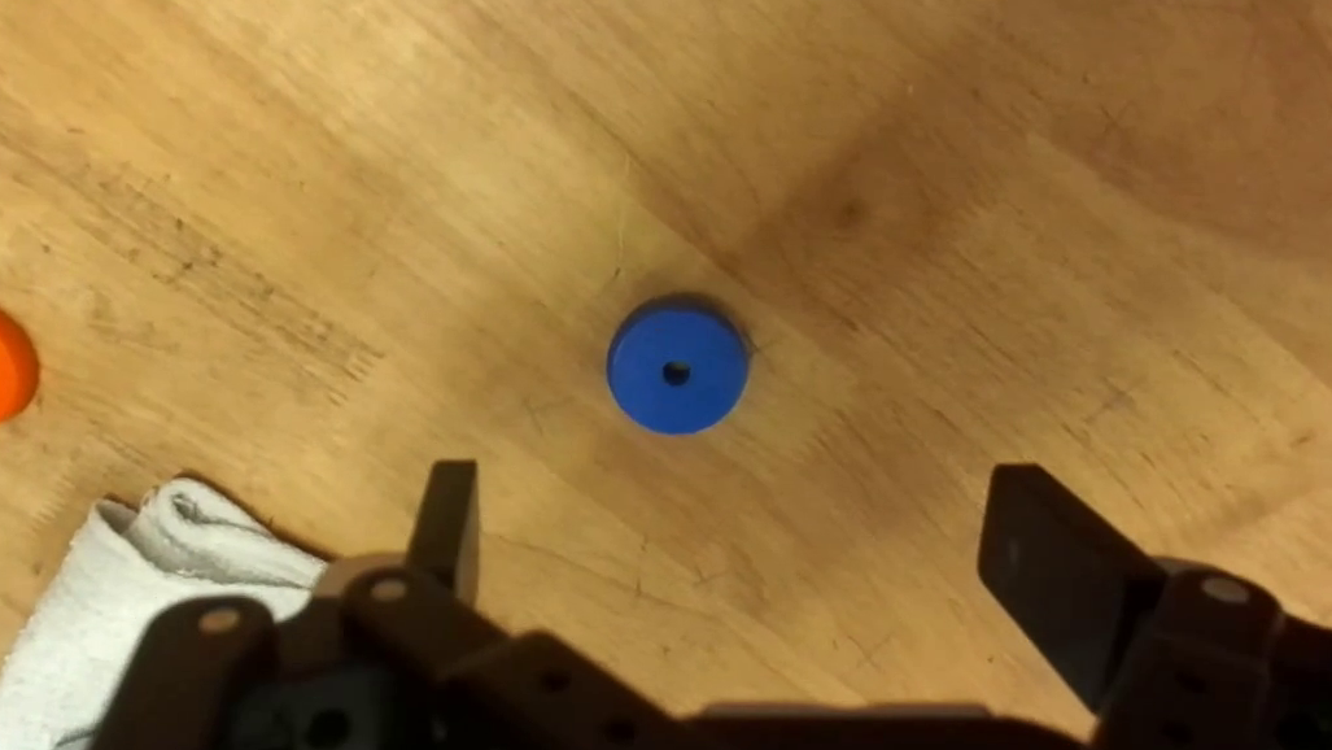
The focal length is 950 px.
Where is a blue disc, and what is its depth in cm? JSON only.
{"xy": [681, 348], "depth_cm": 25.3}
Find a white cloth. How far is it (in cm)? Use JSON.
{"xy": [173, 552], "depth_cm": 28.3}
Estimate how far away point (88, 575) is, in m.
0.280
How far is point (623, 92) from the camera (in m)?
0.243
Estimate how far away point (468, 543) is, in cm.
13.3
